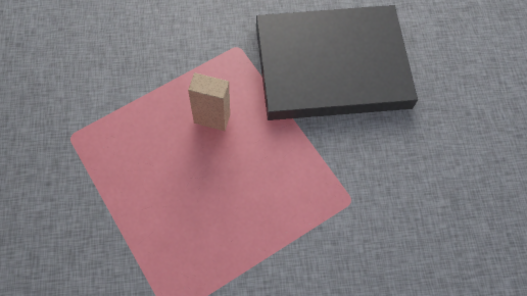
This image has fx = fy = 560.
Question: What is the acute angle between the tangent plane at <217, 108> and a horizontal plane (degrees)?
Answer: 90

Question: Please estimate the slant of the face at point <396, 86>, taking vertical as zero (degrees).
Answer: 90

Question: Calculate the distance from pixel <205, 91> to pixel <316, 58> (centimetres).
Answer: 21

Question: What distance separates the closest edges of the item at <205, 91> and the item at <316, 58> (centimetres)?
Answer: 6

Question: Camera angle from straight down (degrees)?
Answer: 23

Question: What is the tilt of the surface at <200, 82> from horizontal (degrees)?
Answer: 0

